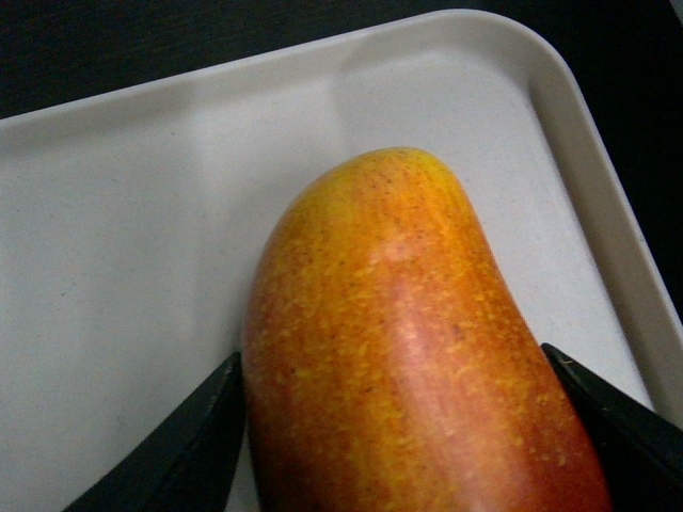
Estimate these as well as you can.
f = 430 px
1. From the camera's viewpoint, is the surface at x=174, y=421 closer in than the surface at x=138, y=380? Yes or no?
yes
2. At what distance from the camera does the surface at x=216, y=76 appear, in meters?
0.125
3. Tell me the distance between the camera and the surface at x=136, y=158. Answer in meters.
0.127
